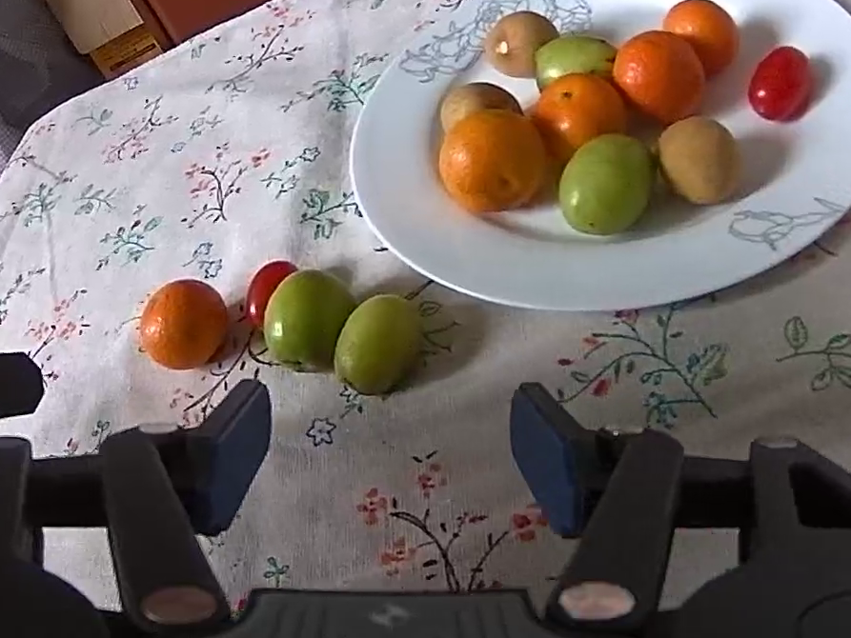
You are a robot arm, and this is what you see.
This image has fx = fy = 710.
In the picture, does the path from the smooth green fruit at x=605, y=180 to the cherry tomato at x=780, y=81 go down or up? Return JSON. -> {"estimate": "up"}
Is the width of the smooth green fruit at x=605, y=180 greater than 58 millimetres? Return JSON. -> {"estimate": false}
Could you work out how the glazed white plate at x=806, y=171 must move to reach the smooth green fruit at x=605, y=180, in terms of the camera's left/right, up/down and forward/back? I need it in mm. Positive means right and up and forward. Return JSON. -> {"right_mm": -66, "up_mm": -4, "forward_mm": 9}
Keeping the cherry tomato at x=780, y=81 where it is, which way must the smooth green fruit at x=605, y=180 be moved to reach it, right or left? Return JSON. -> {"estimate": "right"}
